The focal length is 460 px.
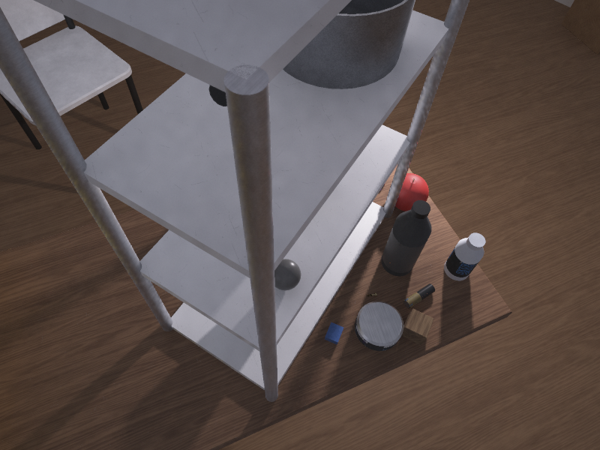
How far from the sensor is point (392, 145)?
0.79 m

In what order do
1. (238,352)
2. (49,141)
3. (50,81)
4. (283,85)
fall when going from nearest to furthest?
(49,141)
(283,85)
(238,352)
(50,81)

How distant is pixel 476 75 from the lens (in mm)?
2602

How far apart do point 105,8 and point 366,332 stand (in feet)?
2.24

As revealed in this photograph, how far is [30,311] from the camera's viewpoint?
854 millimetres

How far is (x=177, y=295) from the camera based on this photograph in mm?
633

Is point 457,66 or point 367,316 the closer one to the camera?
point 367,316

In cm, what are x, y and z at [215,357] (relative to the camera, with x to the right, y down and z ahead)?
(-14.9, 23.4, 81.8)

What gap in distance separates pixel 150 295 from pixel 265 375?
0.721 feet

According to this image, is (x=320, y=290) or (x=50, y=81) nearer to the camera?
(x=320, y=290)

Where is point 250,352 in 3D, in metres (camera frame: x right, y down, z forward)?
(-0.086, 0.225, 0.811)

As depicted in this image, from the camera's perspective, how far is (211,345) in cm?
81.6

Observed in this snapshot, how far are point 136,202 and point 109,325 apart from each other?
1.600 ft

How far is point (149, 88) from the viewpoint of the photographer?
2455mm

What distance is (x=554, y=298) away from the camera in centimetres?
187.5

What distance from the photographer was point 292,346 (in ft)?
2.69

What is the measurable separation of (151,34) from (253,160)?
8.3cm
